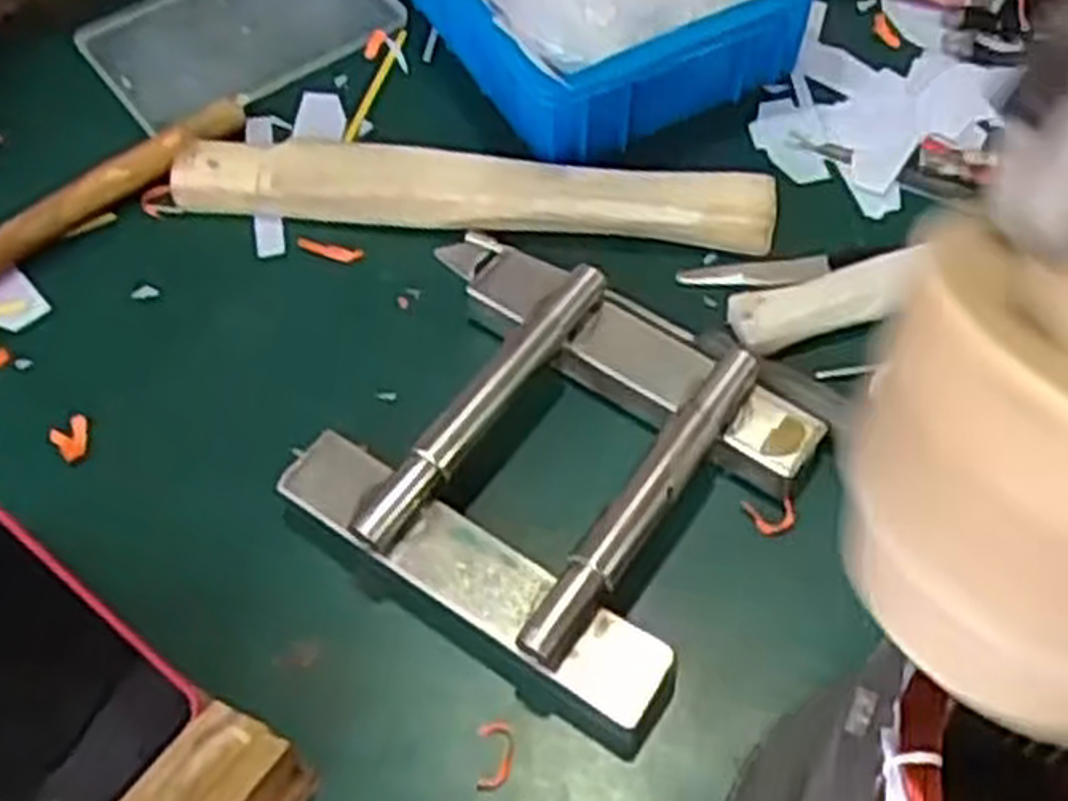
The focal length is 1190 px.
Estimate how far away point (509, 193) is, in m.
0.64
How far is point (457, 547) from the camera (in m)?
0.54
